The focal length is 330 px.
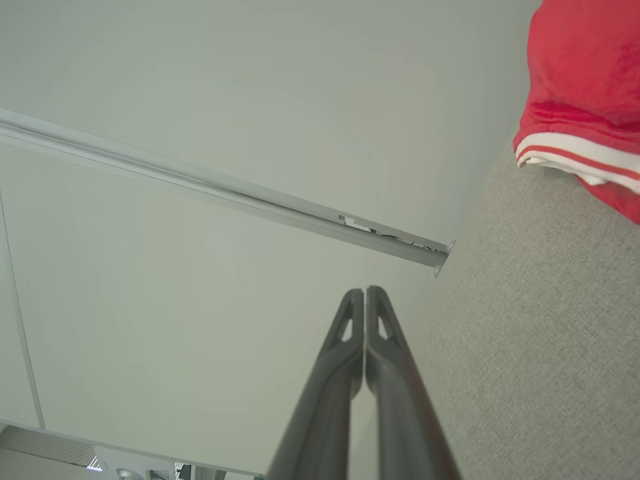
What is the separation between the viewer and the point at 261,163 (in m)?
0.714

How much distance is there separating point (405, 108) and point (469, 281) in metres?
0.426

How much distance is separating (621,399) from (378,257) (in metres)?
0.646

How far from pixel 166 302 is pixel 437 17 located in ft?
2.861

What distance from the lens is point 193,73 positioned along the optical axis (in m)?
0.659

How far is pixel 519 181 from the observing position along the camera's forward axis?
0.993 feet

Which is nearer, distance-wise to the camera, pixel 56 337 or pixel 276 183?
pixel 276 183

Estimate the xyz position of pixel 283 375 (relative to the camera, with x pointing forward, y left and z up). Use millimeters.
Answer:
(950, 110, -397)

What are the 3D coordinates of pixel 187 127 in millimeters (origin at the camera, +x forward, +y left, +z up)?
(700, 261, 222)

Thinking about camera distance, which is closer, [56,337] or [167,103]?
[167,103]

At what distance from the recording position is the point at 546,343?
19.3 centimetres

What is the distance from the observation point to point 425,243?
74.7cm

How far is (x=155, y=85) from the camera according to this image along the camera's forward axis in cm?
67.5

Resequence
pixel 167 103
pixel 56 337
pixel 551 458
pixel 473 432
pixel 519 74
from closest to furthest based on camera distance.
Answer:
pixel 551 458 < pixel 473 432 < pixel 519 74 < pixel 167 103 < pixel 56 337

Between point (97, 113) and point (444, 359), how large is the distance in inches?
30.63

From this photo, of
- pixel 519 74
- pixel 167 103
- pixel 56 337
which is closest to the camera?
pixel 519 74

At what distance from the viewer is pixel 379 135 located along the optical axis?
66.3 cm

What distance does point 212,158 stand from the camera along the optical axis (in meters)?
0.721

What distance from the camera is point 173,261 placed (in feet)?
2.756

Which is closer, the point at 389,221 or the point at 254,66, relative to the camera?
the point at 254,66

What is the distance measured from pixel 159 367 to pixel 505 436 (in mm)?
1005

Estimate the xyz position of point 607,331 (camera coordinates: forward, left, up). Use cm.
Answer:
(15.5, -15.5, -4.9)

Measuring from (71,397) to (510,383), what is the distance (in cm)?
130.5
